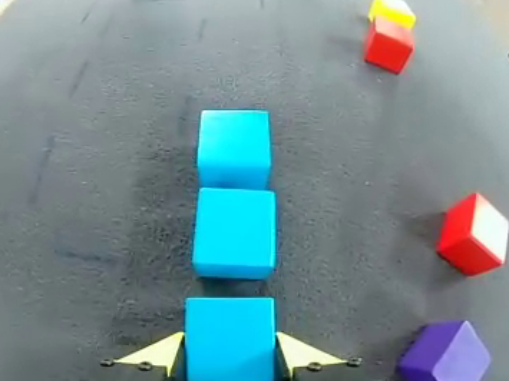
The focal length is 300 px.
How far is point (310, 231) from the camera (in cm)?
14.3
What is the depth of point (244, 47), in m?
0.188
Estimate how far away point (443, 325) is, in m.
0.111
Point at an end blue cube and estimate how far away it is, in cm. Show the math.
Position in the image: (231, 340)
Edges: (185, 342), (276, 342)
Span in the image = 276 − 185 = 91 px
Real span ≈ 3.0 cm
Depth = focal length × real span ÷ span in the image = 300 × 3.0 ÷ 91 = 9.9 cm
